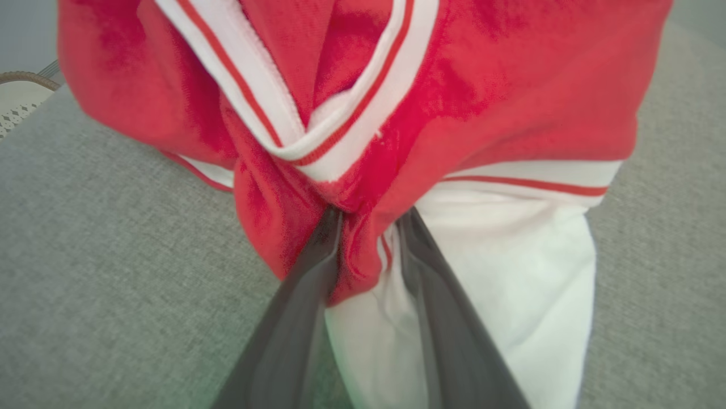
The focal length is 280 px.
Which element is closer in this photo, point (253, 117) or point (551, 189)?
point (253, 117)

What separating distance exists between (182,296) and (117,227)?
0.036 metres

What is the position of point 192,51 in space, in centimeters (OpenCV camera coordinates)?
(-4.8, -4.1, 7.6)

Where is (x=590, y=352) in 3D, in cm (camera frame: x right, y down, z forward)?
(7.5, 5.1, 8.8)

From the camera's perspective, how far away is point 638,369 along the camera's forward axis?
8.6cm

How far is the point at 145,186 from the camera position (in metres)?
0.101

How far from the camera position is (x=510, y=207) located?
0.104 m

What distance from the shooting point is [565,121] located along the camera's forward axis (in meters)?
0.081

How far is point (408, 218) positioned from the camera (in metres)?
0.088

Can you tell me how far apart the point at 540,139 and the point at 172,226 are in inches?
4.83

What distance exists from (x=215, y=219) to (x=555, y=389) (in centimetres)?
12.2

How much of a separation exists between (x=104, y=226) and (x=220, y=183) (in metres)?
0.043

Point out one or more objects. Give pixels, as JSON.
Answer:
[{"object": "garment", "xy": [482, 84]}]

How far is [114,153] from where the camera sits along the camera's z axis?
106 millimetres

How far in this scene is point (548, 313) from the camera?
9.0cm

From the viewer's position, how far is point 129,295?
8.7cm
